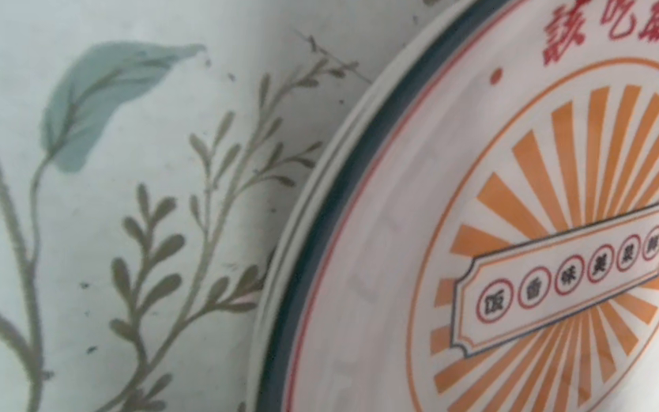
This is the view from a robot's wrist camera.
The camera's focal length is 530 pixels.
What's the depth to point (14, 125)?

97 mm.

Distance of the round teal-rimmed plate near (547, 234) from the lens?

125 mm.

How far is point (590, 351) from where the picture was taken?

148 mm.

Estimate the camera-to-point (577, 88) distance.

110 mm.

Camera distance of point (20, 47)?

93 mm.

